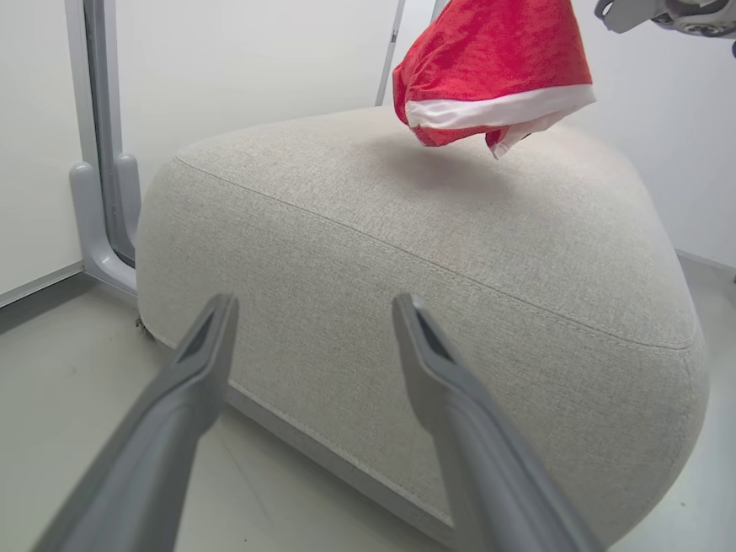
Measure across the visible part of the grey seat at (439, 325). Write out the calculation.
True size: about 56.1 cm
Opposite edges: (137, 321), (700, 330)
Size in the image = sqrt((700 - 137)^2 + (330 - 321)^2) = 563 px
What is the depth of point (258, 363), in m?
0.422
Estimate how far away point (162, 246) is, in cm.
43.8
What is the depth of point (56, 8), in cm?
49.9
